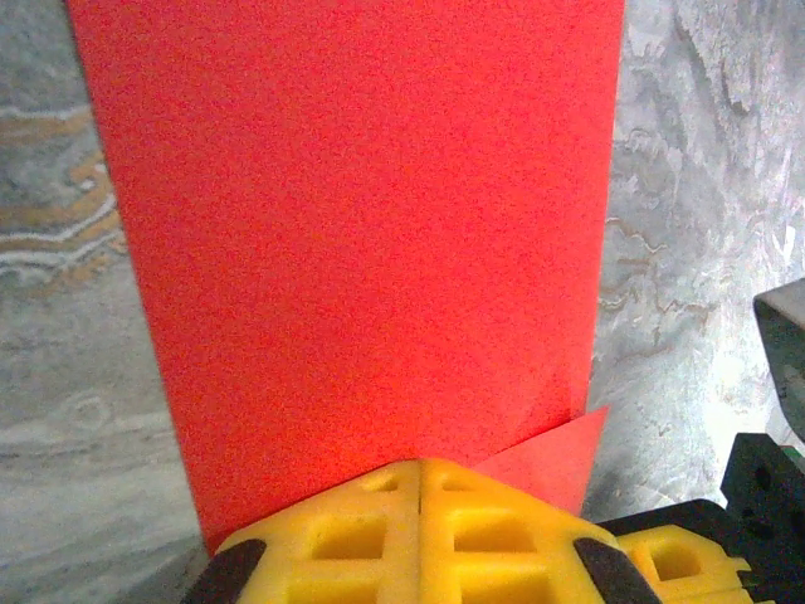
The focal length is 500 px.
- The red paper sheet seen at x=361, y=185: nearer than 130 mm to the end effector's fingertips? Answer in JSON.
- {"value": true}
